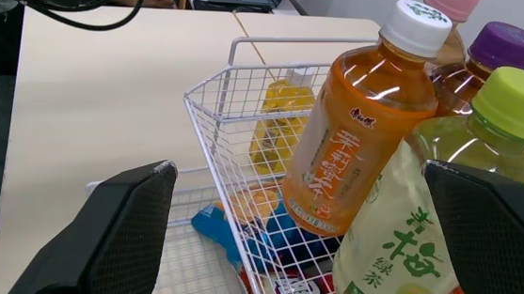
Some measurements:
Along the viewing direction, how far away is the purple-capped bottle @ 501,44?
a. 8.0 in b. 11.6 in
a.
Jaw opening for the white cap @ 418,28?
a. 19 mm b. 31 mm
b.
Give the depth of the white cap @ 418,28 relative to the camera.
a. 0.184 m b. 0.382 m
a.
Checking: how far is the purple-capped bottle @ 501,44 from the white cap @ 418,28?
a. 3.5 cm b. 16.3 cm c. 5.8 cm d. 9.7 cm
c.
